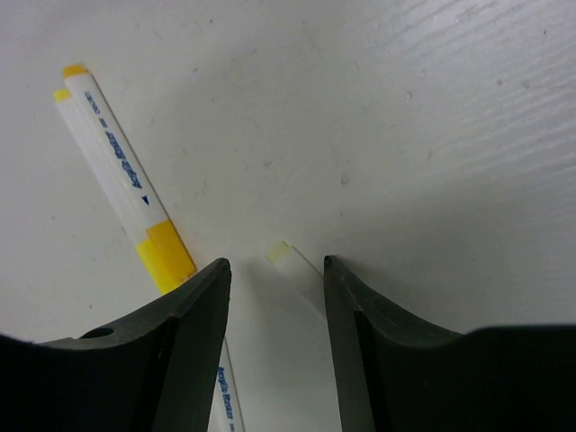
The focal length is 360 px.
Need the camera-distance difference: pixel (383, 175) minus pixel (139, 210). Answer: -4.8 centimetres.
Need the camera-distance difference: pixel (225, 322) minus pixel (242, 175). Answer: -2.3 centimetres.
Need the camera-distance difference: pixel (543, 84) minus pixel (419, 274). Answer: -3.0 centimetres.
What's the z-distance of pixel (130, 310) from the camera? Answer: 21.5 centimetres.
